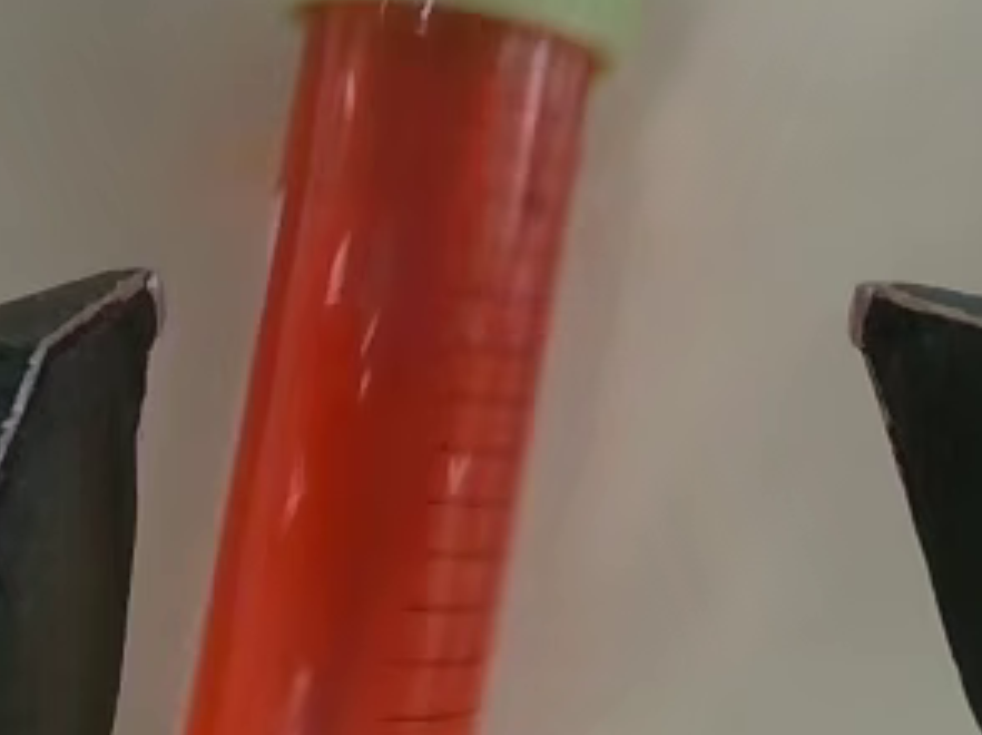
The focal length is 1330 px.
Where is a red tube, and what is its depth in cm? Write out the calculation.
Pixel: (439, 121)
Edge pixels: (246, 420), (519, 468)
Size in the image = √((519 - 246)² + (468 - 420)²) = 277 px
Actual size ≈ 2.8 cm
Distance = focal length · actual size / size in the image = 1330 · 2.8 / 277 = 13.4 cm
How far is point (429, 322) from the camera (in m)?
0.128
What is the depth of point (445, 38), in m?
0.129
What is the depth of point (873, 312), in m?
0.108
